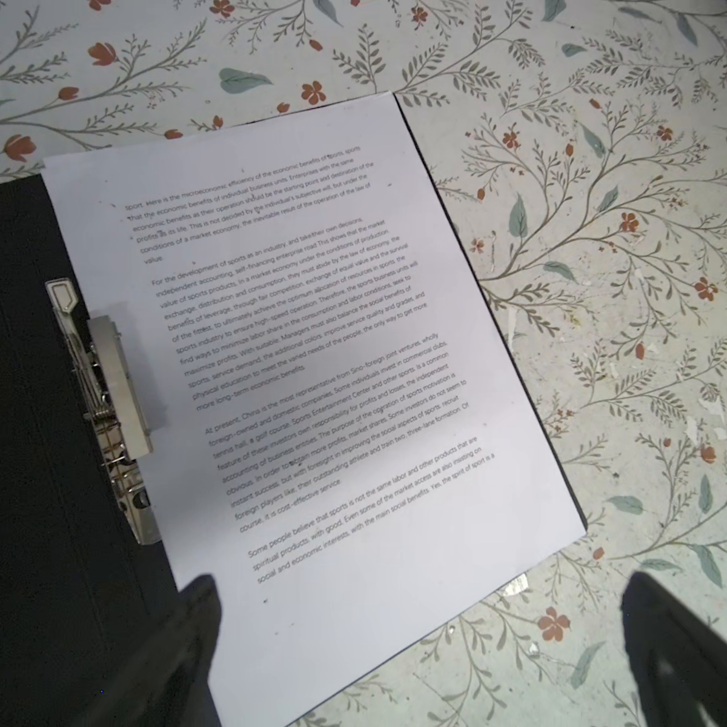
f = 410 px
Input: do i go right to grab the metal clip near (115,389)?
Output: Nope
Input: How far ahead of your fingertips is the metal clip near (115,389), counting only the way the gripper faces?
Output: 10.8 cm
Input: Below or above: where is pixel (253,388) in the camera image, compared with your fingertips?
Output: Above
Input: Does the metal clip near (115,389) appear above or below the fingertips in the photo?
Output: Above
